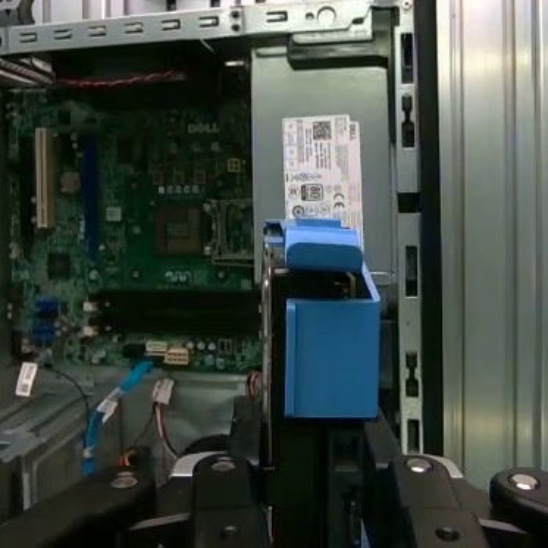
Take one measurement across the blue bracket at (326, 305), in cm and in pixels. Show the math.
Physical size ≈ 4.3 cm
Endpoints: (318, 221), (339, 419)
Apparent size = √((339 − 318)² + (419 − 221)²) = 199 px
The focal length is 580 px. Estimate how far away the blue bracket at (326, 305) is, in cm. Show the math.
Depth = focal length × physical size ÷ apparent size = 580 × 4.3 ÷ 199 = 12.5 cm
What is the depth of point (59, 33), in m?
0.333
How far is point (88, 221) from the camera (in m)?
0.494
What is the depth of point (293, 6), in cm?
30.9
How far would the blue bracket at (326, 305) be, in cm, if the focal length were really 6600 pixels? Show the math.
Depth = focal length × physical size ÷ apparent size = 6600 × 4.3 ÷ 199 = 142.6 cm
